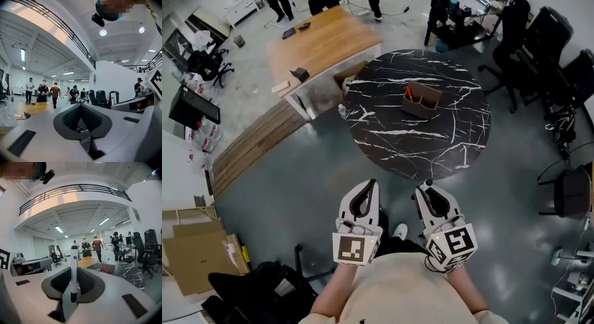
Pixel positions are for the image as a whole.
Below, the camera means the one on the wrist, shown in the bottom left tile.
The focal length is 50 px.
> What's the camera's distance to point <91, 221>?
It's 3368 mm away.
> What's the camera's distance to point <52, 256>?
It's 3480 mm away.
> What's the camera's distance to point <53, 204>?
It's 1076 mm away.
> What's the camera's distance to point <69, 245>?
It's 5929 mm away.
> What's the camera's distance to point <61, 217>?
It's 2181 mm away.
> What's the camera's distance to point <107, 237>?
It's 5606 mm away.
